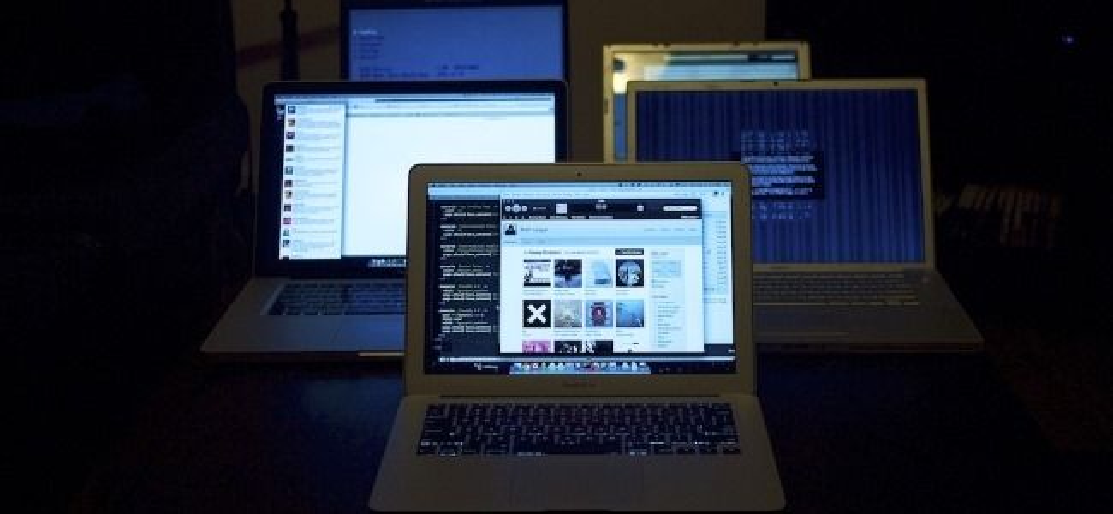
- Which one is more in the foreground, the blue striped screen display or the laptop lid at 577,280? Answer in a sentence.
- It looks like the laptop lid is nearer.
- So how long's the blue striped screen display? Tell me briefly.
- About 0.33 m.
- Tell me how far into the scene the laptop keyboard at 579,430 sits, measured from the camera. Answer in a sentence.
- The depth is 1.54 m.
